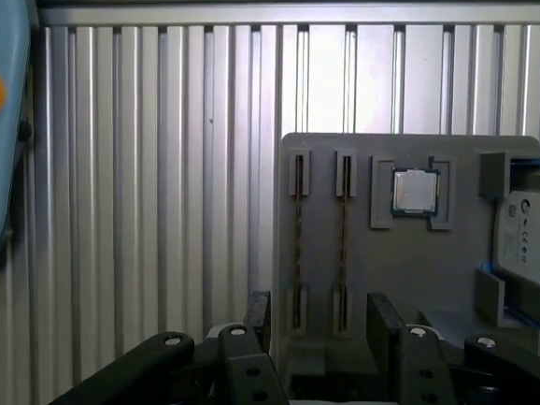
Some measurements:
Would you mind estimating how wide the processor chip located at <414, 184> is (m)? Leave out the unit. 0.035
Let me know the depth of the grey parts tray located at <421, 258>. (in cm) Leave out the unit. 29.8
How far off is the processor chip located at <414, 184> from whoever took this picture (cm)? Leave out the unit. 28.4
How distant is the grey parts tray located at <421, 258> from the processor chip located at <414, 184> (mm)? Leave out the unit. 62
